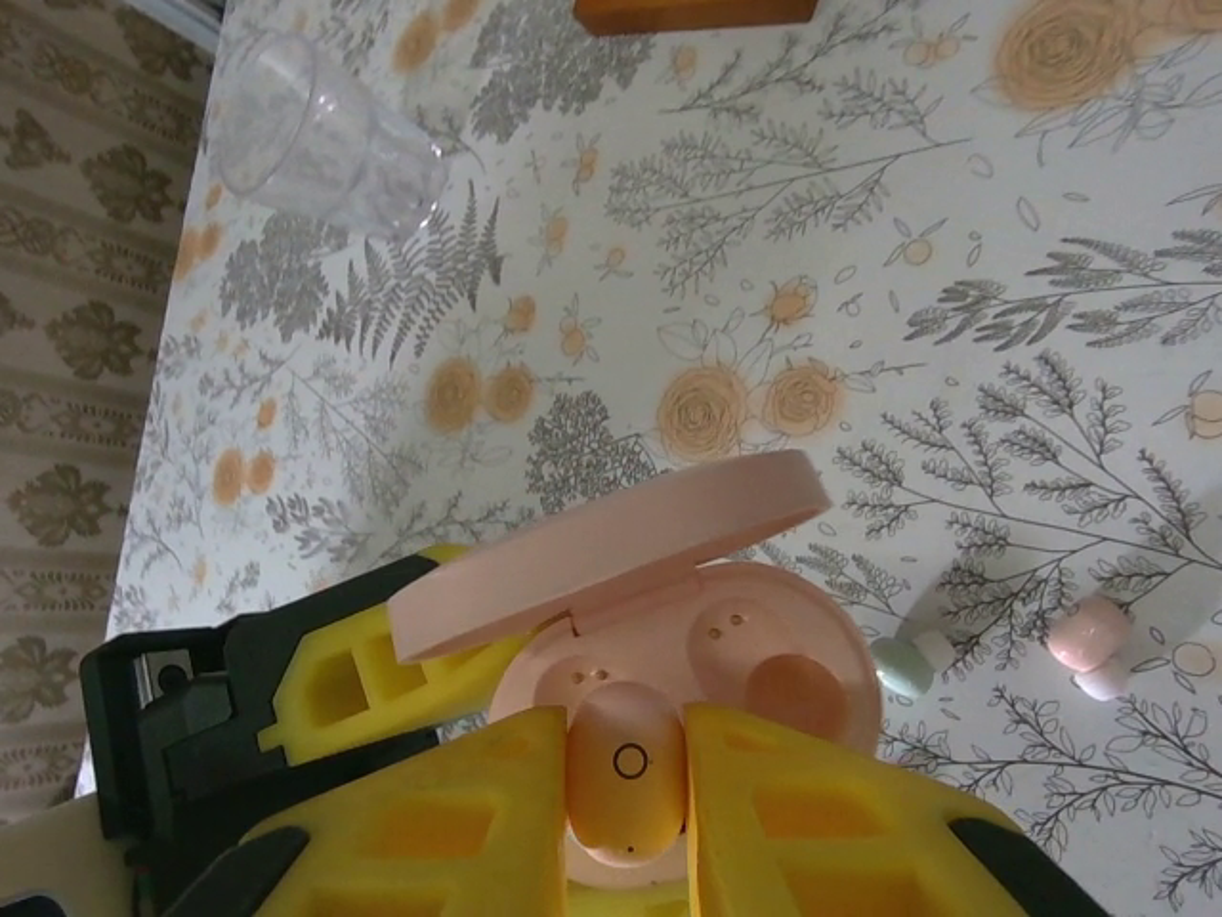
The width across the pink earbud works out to 1.9 centimetres.
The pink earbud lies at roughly 20.2 centimetres from the camera.
